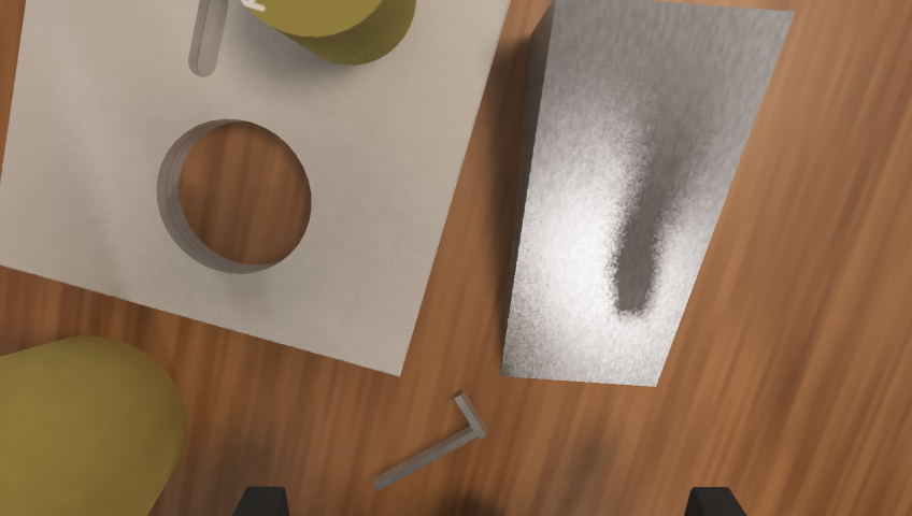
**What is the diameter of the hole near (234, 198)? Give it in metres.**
0.041

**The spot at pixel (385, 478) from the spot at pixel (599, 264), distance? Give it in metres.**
0.092

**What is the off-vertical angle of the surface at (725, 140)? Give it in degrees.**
67

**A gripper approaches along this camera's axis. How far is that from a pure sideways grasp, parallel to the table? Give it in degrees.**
79

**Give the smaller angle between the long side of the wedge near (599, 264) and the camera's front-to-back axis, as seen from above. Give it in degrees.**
2

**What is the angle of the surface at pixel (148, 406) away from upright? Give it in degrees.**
8

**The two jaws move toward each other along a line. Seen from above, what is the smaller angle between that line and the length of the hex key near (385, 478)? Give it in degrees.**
31

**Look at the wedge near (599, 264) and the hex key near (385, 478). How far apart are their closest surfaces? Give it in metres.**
0.011

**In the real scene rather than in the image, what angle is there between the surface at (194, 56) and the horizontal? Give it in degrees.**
87

